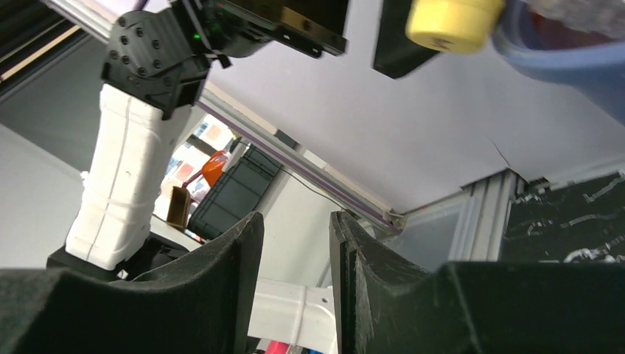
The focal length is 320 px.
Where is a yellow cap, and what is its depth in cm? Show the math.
Location: (449, 25)
Endpoints: (406, 26), (493, 26)
Size in pixels = 493 - 406 = 87 px
True size ≈ 3.2 cm
Depth = focal length * true size / size in pixels = 320 * 3.2 / 87 = 11.8 cm
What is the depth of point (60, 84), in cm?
236.1
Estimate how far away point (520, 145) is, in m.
0.450
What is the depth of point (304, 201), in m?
2.459
